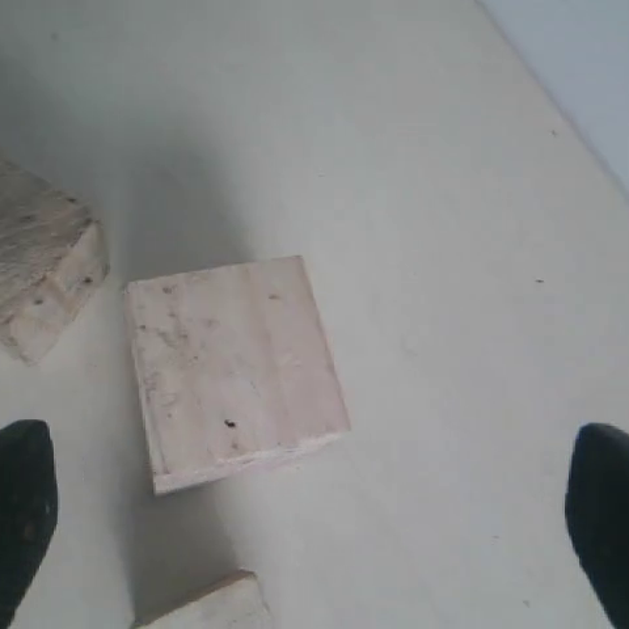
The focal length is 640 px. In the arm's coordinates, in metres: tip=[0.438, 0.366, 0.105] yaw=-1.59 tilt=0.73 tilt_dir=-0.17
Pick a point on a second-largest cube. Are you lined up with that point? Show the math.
Second-largest cube: at (237, 372)
Where the gripper would land, going straight down: (252, 497)
Offset right in the image ~ -0.012 m
Offset up in the image ~ 0.033 m
Image right, in the arm's axes = (cos(yaw), sin(yaw)) = (cos(-1.59), sin(-1.59)) = (-0.019, -1.000)
Image up, in the arm's axes = (-sin(yaw), cos(yaw)) = (1.000, -0.019)
Move = offset right * image right + offset up * image up = -0.012 * (-0.019, -1.000) + 0.033 * (1.000, -0.019) = (0.033, 0.011) m
Goal = tip + move = (0.438, 0.366) + (0.033, 0.011) = (0.471, 0.377) m
Length of the move = sqrt(0.033**2 + 0.011**2) = 0.035 m
Lined up (within 0.02 m)? 0.035 >= 0.02, so no
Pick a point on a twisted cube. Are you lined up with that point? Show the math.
Twisted cube: at (0, 248)
Where the gripper would land, going straight down: (252, 497)
Offset right in the image ~ -0.088 m
Offset up in the image ~ 0.072 m
Image right, in the arm's axes = (cos(yaw), sin(yaw)) = (cos(-1.59), sin(-1.59)) = (-0.019, -1.000)
Image up, in the arm's axes = (-sin(yaw), cos(yaw)) = (1.000, -0.019)
Move = offset right * image right + offset up * image up = -0.088 * (-0.019, -1.000) + 0.072 * (1.000, -0.019) = (0.074, 0.087) m
Goal = tip + move = (0.438, 0.366) + (0.074, 0.087) = (0.512, 0.453) m
Length of the move = sqrt(0.074**2 + 0.087**2) = 0.114 m
Lined up (within 0.02 m)? 0.114 >= 0.02, so no
